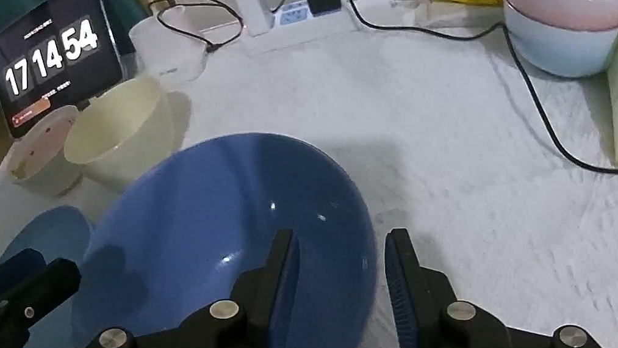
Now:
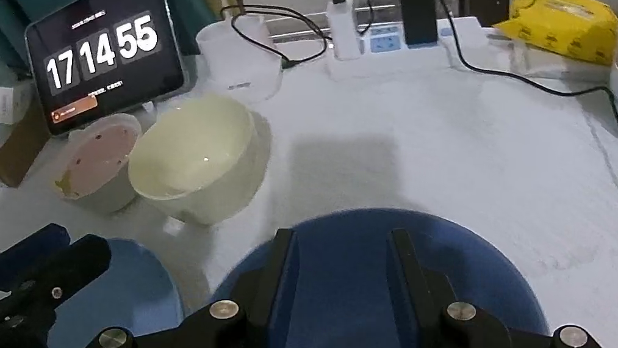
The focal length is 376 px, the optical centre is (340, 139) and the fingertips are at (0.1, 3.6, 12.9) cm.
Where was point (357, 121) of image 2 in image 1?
[265, 88]
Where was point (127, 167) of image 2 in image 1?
[66, 147]
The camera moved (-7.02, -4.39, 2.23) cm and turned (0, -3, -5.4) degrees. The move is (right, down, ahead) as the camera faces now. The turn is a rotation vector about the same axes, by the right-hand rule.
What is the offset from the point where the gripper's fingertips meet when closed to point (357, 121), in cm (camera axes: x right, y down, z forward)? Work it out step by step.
In image 1: (265, 88)
Lens distortion: small
Corrected for the turn = (265, 88) rotated by (0, 3, 5.4) degrees = (290, 83)
Disparity in x = 290 - 357 = -67 px
Pixels from centre = 290 - 340 = -50 px
Depth = (focal length · move right - pixels from centre · move ahead) / disparity = (376 · (-7.02) - (-50) · 2.23) / (-67) = (-2639.52 - (-111.5)) / (-67) = -2528.02 / (-67) = 37.7 cm
Right of the camera = (x - centre x) · depth / focal length = (357 - 340) · 37.7 / 376 = 1.7 cm
Down from the camera = (y - centre y) · depth / focal length = (121 - 139) · 37.7 / 376 = -1.8 cm
From the fingertips = (right, down, depth) - fingertips = (1.7, -1.8, 37.7) - (0.1, 3.6, 12.9) = (1.6, -5.4, 24.8) cm
Between the fingers? no
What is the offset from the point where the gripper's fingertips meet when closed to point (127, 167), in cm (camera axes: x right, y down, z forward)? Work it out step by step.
In image 1: (66, 147)
Lens distortion: too large to triangulate
Estimated depth ≈ 30.8 cm
Right of the camera ≈ -19.8 cm
Down from the camera ≈ 2.6 cm
From the fingertips = (right, down, depth) - fingertips = (-19.8, 2.6, 30.8) - (0.1, 3.6, 12.9) = (-19.9, -1.0, 17.9) cm
Between the fingers? no
